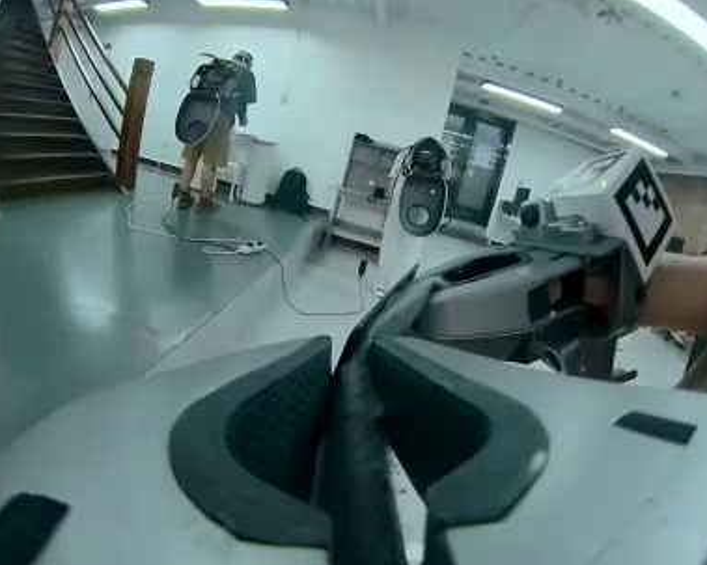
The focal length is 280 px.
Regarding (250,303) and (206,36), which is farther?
(206,36)

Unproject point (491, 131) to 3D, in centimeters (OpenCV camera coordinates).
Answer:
(290.0, -294.6, 485.2)

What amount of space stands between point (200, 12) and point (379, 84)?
2.852 m

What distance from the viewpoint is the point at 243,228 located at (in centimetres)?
223.9

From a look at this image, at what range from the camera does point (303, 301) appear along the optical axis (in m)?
2.109

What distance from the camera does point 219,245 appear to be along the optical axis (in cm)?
182.6

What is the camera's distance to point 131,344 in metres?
0.890

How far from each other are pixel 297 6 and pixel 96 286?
3681 mm

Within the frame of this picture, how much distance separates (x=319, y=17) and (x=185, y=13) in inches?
83.01

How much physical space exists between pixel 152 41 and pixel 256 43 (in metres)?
1.883

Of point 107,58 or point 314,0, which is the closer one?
point 107,58

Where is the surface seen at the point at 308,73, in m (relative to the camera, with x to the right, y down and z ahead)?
(-0.537, -2.442, 2.684)

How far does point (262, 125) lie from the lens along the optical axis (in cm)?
297.7

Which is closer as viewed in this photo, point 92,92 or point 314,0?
point 92,92

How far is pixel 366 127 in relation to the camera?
9.496 feet

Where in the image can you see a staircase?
[43, 105]

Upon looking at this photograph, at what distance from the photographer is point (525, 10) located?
1556 mm

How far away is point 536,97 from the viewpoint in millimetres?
2839
